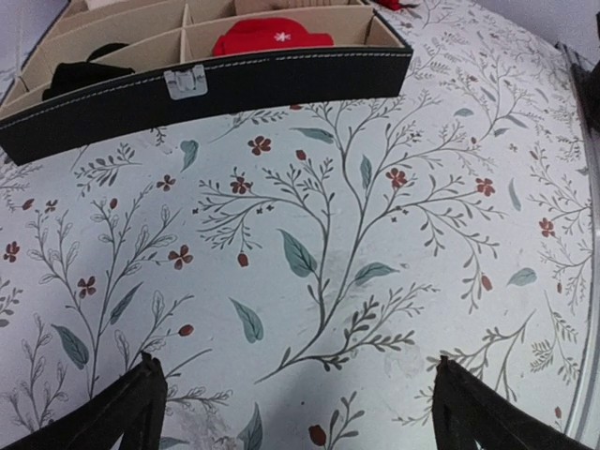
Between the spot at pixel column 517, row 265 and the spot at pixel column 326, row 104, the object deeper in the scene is the spot at pixel column 326, row 104.
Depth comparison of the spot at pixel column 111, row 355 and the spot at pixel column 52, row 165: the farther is the spot at pixel column 52, row 165.
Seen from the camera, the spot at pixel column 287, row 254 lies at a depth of 18 centimeters.
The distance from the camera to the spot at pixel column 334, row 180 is 20 centimeters.
